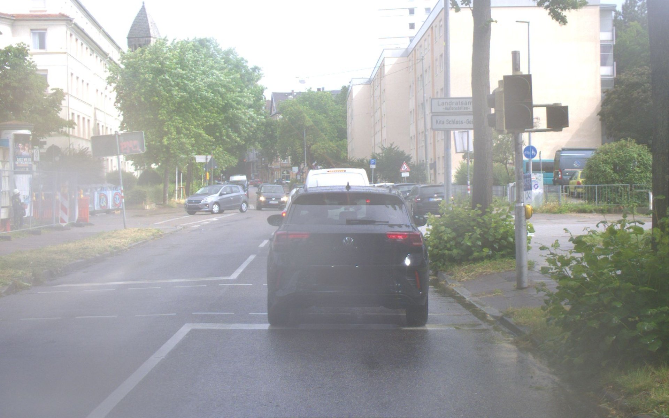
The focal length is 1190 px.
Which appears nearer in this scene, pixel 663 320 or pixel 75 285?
pixel 663 320

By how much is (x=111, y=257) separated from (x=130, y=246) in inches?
124

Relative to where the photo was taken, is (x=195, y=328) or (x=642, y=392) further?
(x=195, y=328)

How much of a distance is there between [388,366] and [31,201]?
35127 millimetres

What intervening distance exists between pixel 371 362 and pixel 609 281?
2.42 meters

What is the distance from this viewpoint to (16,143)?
4890 centimetres

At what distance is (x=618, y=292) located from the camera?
346 inches

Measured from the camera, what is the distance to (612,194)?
4721cm

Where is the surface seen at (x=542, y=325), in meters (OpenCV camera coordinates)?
(2.12, 1.21, 12.05)

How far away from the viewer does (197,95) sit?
244 ft

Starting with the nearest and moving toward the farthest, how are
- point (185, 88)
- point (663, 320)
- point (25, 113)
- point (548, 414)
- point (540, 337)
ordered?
point (548, 414)
point (663, 320)
point (540, 337)
point (25, 113)
point (185, 88)

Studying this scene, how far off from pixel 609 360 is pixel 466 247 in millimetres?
11326

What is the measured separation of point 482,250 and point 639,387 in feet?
38.1

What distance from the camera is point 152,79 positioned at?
74451mm

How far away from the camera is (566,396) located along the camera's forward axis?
958 centimetres

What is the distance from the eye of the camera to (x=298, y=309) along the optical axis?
1250cm

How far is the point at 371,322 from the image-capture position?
12321mm

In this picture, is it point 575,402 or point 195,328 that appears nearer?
point 575,402

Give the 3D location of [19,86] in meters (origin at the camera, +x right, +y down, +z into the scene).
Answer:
(-13.05, -4.88, 49.78)

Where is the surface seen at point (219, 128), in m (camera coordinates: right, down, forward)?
(-7.38, -4.93, 78.08)

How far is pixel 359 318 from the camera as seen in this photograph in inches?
486

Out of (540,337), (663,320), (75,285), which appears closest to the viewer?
(663,320)

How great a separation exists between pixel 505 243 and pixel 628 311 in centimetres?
1138
